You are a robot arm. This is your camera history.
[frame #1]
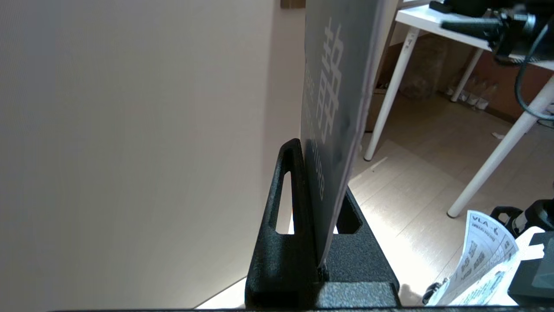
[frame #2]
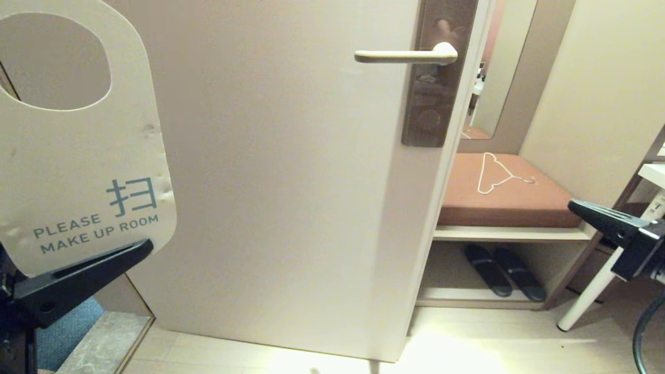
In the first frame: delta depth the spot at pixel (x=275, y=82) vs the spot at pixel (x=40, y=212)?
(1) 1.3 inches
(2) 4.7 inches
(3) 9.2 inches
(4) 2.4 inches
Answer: 2
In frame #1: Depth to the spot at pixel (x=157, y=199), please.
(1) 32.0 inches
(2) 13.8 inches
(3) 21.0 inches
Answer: 3
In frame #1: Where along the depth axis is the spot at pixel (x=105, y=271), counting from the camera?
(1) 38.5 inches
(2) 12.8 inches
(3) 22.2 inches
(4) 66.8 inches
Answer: 3
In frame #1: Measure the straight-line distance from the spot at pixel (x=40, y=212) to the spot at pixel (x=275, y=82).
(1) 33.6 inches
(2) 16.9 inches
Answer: 2
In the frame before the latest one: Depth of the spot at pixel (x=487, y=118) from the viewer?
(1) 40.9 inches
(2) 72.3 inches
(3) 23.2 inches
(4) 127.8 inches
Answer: 2
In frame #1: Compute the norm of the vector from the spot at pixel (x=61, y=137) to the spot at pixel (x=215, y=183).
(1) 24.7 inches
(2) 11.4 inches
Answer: 2
